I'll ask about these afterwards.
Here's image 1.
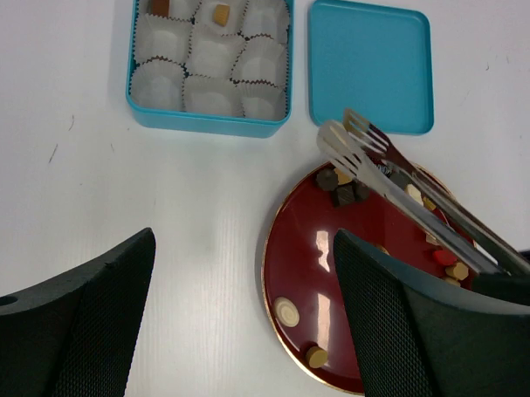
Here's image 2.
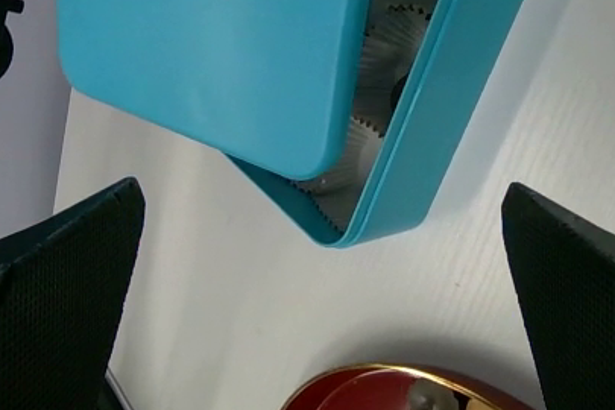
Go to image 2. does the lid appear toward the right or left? left
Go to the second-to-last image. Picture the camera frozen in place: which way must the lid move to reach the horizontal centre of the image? left
